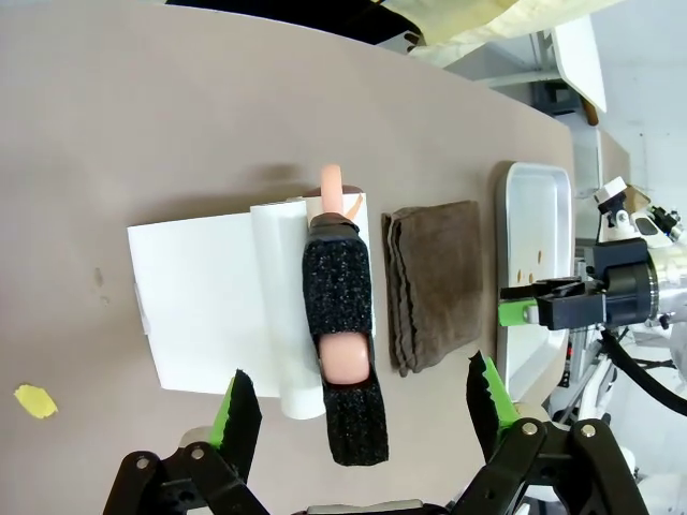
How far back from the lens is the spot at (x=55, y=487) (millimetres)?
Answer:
Its depth is about 168 millimetres.
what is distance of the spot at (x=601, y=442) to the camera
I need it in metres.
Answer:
The depth is 0.081 metres.
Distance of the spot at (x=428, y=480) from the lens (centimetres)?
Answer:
Approximately 45.3 centimetres.
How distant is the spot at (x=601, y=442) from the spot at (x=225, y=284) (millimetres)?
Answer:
Around 176 millimetres.
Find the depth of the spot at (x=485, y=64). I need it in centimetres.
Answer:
That's 175.7 centimetres.
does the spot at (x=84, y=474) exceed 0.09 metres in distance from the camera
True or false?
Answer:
true
